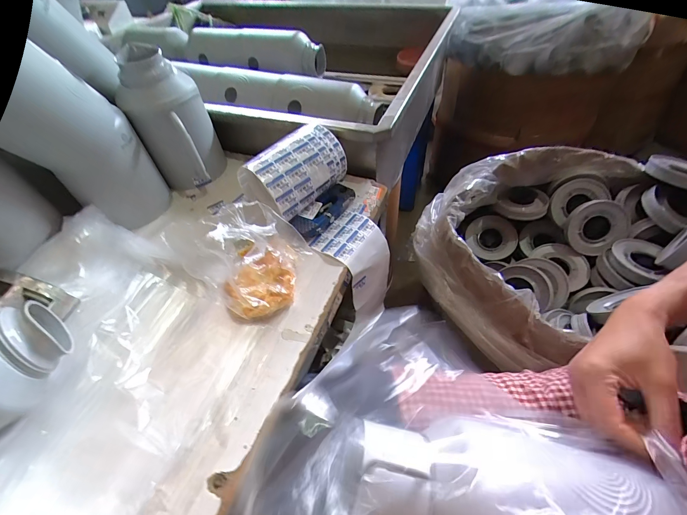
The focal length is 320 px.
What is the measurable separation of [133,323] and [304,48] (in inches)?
31.45

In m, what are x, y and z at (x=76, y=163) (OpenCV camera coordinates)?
(-0.388, -0.136, 0.470)

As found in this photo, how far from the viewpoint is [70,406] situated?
0.363 metres

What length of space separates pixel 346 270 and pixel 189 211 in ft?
1.070

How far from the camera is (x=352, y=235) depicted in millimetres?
525

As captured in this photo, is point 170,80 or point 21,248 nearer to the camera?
point 21,248

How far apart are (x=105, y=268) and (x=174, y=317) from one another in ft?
0.513

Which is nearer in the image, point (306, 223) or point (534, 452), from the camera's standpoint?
point (534, 452)

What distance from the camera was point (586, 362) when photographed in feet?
1.025

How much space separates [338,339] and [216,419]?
671 millimetres

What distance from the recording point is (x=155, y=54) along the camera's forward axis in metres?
0.533

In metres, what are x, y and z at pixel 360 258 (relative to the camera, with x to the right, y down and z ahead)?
(0.026, 0.001, 0.511)

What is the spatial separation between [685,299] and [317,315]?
15.59 inches

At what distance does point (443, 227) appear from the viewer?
0.692 metres

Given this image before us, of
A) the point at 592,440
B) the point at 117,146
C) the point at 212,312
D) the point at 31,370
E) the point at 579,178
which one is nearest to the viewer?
the point at 592,440

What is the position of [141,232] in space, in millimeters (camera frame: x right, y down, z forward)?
(-360, -45, 577)

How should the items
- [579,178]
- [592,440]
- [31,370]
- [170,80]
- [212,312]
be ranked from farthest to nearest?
[579,178] > [170,80] > [212,312] > [31,370] > [592,440]

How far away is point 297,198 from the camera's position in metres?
0.499

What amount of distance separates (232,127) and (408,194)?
3.758 ft

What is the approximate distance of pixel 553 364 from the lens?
541 millimetres

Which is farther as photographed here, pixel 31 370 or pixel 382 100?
pixel 382 100

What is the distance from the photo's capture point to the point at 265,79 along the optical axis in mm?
727

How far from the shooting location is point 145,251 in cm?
52.7
